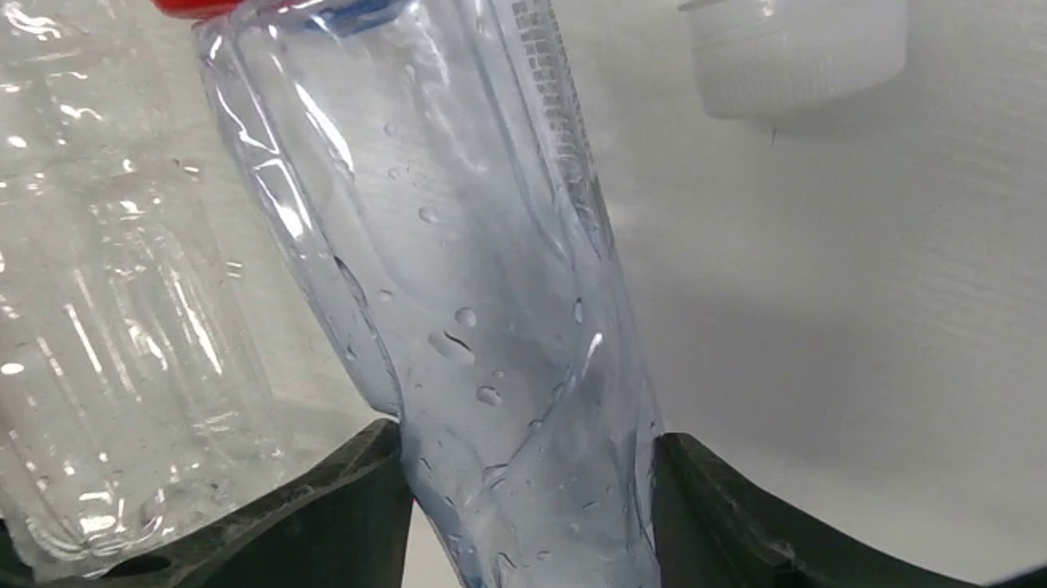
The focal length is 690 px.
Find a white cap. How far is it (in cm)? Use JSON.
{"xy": [797, 31], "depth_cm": 10.2}
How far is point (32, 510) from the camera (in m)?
0.146
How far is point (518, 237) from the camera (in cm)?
11.6
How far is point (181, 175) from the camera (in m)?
0.167
